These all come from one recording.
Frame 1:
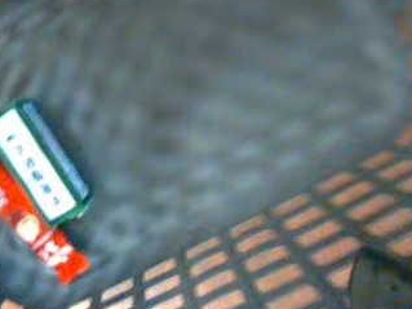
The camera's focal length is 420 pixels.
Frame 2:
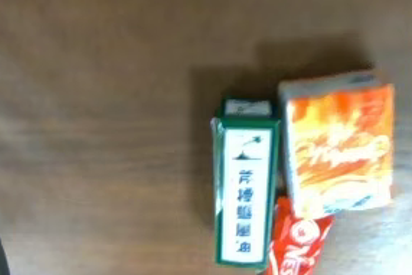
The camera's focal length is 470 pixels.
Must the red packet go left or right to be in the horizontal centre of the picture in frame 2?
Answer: Left.
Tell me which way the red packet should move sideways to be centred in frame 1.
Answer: Right.
